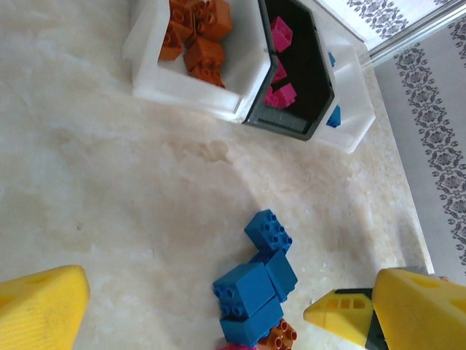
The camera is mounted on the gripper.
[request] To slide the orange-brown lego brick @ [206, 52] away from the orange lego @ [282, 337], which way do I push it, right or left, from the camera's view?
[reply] left
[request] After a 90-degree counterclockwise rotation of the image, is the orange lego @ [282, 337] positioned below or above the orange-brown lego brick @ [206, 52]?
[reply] above
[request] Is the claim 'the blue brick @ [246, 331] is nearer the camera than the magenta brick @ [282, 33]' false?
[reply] no
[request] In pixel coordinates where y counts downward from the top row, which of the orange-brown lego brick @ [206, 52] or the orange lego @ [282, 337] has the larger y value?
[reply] the orange lego
